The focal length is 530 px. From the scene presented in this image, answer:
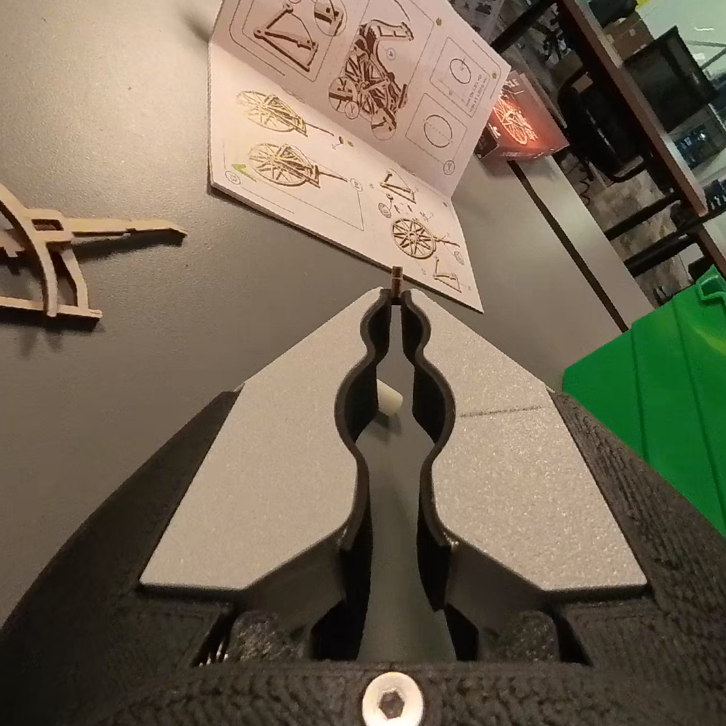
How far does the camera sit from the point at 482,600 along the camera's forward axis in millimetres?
70

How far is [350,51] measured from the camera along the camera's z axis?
25.9cm

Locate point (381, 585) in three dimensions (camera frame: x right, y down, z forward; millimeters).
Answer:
(6, 67, 163)

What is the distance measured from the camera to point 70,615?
0.066 metres

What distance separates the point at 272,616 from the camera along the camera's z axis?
0.223 feet

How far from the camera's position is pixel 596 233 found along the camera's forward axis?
1.864 feet

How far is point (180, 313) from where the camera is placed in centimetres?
15.8

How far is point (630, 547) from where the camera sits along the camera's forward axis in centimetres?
6.8

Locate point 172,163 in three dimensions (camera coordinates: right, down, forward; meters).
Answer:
(-0.064, -0.069, 0.182)

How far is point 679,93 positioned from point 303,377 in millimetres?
3353

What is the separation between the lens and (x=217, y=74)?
22.0 cm

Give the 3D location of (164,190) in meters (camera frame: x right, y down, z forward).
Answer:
(-0.064, -0.057, 0.174)

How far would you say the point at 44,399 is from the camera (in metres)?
0.124
